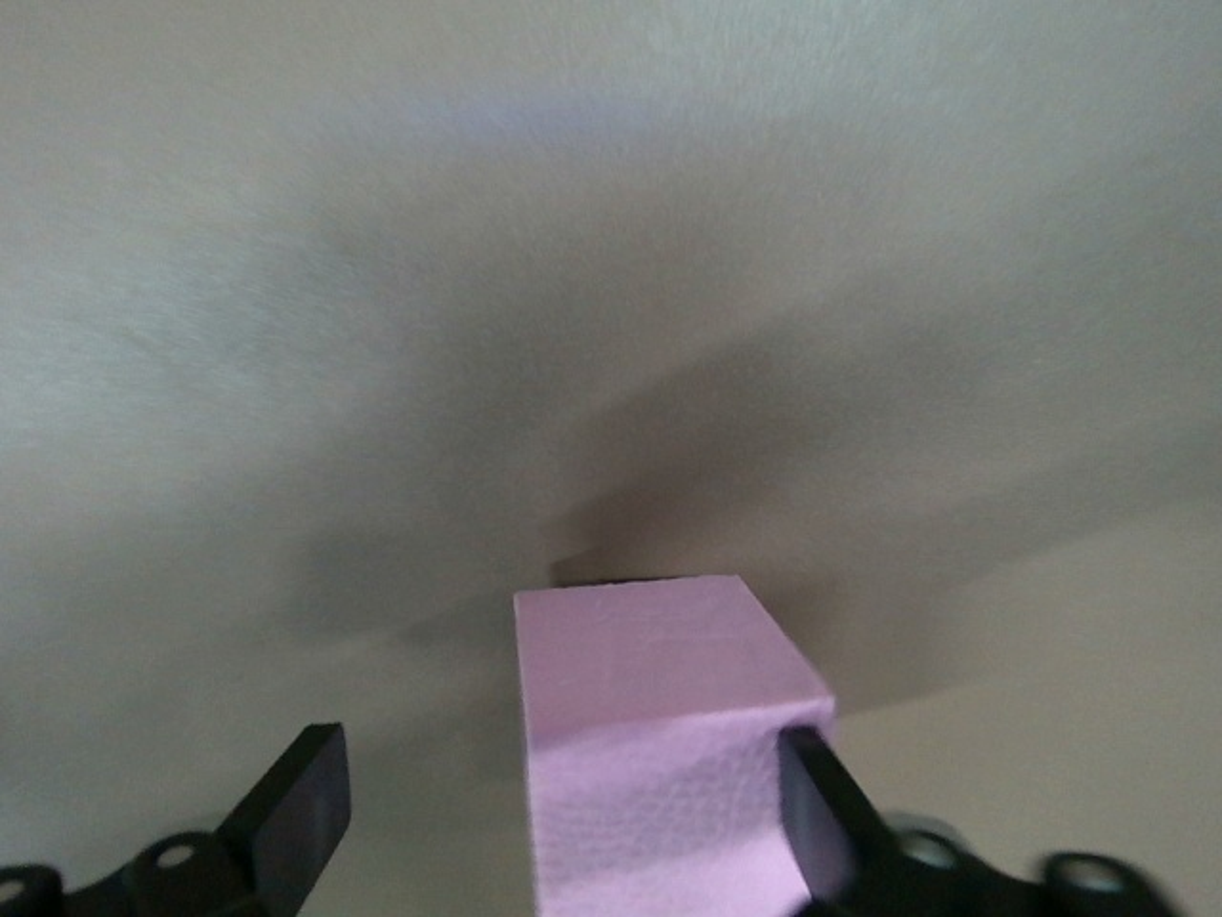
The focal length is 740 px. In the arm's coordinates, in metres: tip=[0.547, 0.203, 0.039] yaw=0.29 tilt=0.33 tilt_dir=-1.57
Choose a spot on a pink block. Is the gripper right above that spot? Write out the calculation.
Pink block: at (659, 747)
Going straight down, the gripper lands at: (567, 730)
Offset right in the image ≈ 0.021 m
Offset up in the image ≈ 0.016 m (as if seen from straight overhead; perspective puts the point's pixel below the landing spot)
Image right, in the arm's axes = (cos(yaw), sin(yaw)) = (cos(0.29), sin(0.29)) = (0.958, 0.286)
Image up, in the arm's axes = (-sin(yaw), cos(yaw)) = (-0.286, 0.958)
Move = offset right × image right + offset up × image up = 0.021 × (0.958, 0.286) + 0.016 × (-0.286, 0.958) = (0.016, 0.021) m
Target = tip + move = (0.547, 0.203) + (0.016, 0.021) = (0.563, 0.224) m
Length of the move = √(0.016² + 0.021²) = 0.026 m
Lined up (within 0.02 m)? 0.026 ≥ 0.02, so no
